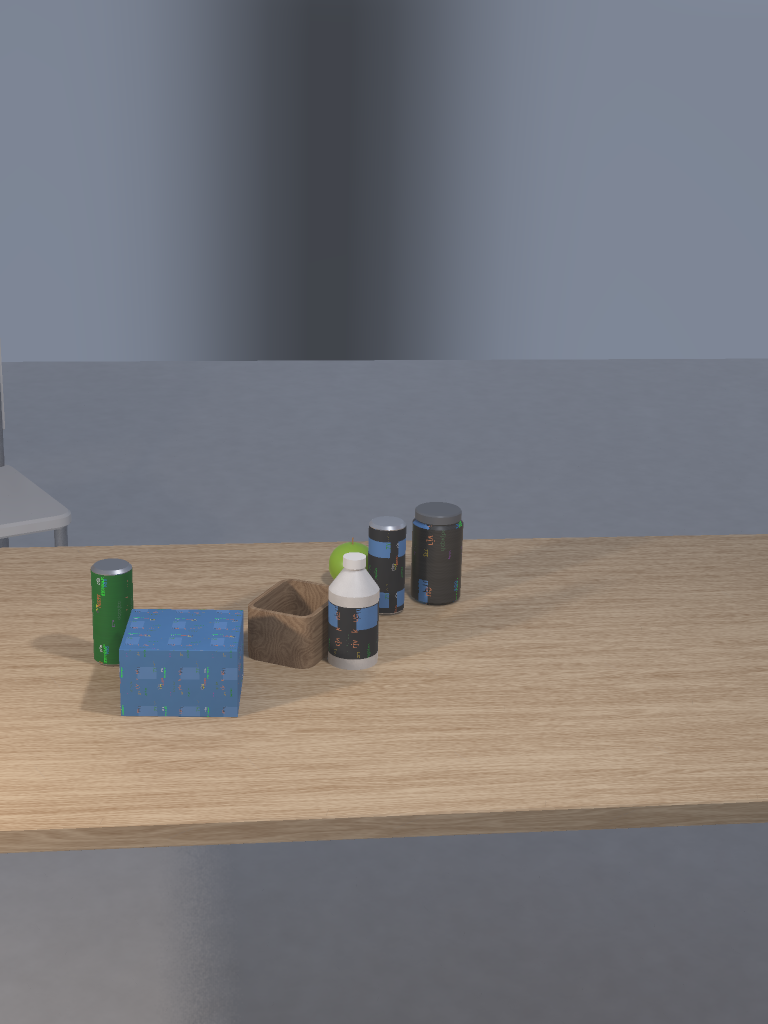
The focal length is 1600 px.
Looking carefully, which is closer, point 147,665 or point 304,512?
point 147,665

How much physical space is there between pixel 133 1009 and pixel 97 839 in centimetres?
90.8

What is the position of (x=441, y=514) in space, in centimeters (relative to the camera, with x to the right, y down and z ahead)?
(8.2, 0.4, 228.0)

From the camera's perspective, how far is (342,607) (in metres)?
2.073

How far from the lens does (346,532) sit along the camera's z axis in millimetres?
4648

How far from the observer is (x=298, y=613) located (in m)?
2.213

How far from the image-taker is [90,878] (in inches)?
112.63

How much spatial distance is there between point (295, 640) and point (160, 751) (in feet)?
0.935

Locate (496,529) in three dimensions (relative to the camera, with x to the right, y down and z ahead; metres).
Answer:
(0.330, 0.051, 4.705)

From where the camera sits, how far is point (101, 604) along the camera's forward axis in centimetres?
206.0

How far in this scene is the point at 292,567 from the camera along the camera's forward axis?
245.2 centimetres

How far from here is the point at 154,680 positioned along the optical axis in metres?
1.939

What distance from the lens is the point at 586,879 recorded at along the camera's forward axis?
9.505ft

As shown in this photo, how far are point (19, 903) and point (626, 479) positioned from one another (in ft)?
9.564

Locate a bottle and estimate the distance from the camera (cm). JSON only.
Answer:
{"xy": [353, 616], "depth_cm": 207.4}

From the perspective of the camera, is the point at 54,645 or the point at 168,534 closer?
the point at 54,645

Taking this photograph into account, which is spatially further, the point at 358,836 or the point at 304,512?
the point at 304,512

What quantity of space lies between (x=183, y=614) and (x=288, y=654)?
0.155 meters
